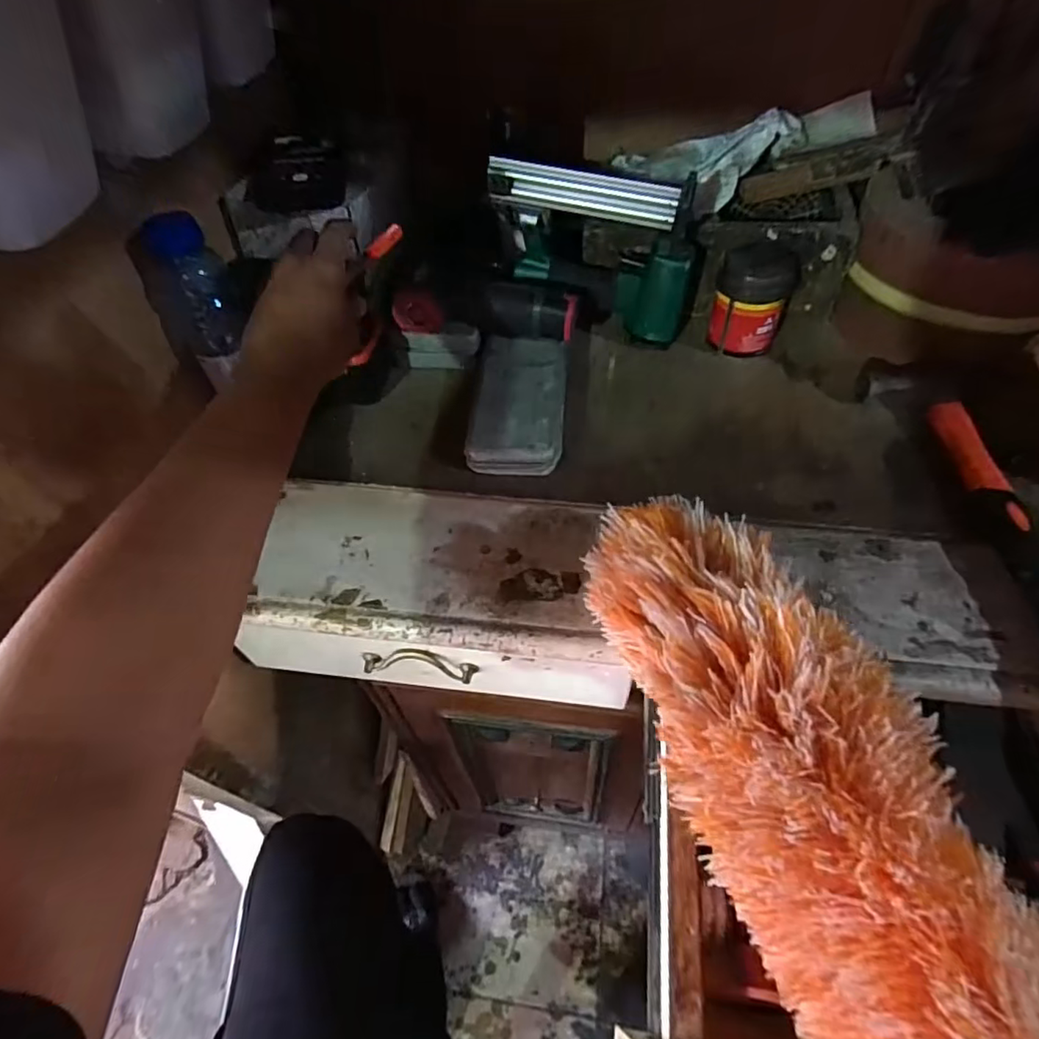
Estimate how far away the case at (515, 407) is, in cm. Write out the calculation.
Edge pixels: (515, 338), (515, 476)
Physical size parallel to the image plane ≈ 14.0 cm
Size in the image = 476 − 338 = 138 px
Focal length ≈ 570 px
Distance = focal length × physical size ÷ size in the image = 570 × 14.0 ÷ 138 = 57.8 cm
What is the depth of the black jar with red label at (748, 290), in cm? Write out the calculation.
Edge pixels: (776, 239), (729, 356)
Physical size parallel to the image plane ≈ 13.4 cm
Size in the image = √((776 − 729)² + (356 − 239)²) = 126 px
Distance = focal length × physical size ÷ size in the image = 570 × 13.4 ÷ 126 = 60.6 cm
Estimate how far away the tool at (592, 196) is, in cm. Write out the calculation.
Edge pixels: (488, 186), (696, 186)
Physical size parallel to the image plane ≈ 22.7 cm
Size in the image = 696 − 488 = 208 px
Distance = focal length × physical size ÷ size in the image = 570 × 22.7 ÷ 208 = 62.2 cm
